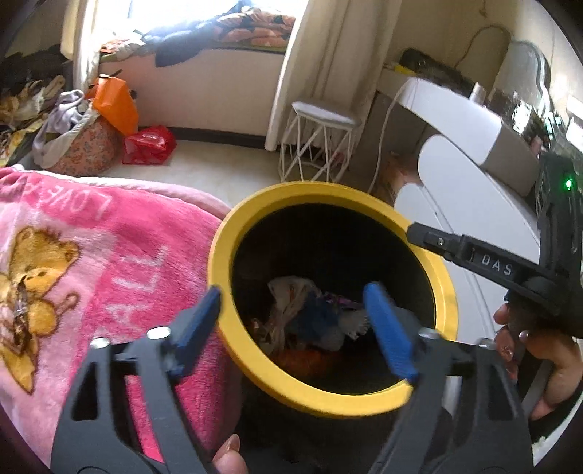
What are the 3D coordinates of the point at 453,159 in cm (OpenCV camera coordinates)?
(44.7, -19.8, 47.7)

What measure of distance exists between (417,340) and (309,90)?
125.4cm

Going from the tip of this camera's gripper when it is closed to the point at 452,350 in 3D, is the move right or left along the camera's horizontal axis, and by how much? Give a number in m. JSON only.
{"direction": "right", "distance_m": 0.065}

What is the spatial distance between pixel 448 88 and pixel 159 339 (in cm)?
131.2

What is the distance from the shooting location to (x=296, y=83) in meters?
0.939

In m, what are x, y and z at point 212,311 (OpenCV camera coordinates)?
(-0.036, 0.037, 0.094)

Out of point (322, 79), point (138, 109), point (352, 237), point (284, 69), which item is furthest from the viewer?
point (138, 109)

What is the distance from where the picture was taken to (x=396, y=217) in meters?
0.286

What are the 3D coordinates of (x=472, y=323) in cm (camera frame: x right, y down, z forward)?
(38.7, 19.6, 33.3)

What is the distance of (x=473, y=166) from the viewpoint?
405 millimetres

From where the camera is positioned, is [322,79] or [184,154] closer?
[322,79]

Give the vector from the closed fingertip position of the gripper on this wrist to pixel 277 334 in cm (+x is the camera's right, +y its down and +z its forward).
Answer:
(-2.3, 12.7, 19.7)

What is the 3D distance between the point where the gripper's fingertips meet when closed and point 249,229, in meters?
0.115

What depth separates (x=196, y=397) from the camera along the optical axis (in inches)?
4.91

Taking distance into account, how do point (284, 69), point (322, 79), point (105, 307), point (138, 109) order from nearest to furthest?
point (105, 307) < point (284, 69) < point (322, 79) < point (138, 109)

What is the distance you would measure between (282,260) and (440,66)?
1.255 metres

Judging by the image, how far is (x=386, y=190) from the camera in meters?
1.052

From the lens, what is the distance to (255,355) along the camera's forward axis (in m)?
0.133

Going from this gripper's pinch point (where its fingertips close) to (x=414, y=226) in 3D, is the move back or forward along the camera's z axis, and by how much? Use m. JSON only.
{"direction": "forward", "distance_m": 0.040}

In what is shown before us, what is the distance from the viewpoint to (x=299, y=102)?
92.4cm

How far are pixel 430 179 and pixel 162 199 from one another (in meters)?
0.689

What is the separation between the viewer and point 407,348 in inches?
2.65

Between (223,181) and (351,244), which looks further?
(223,181)

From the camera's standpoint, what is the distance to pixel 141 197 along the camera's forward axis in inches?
9.32

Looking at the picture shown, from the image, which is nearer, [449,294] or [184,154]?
[449,294]

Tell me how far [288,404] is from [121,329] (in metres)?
0.148

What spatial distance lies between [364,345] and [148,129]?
159.3cm
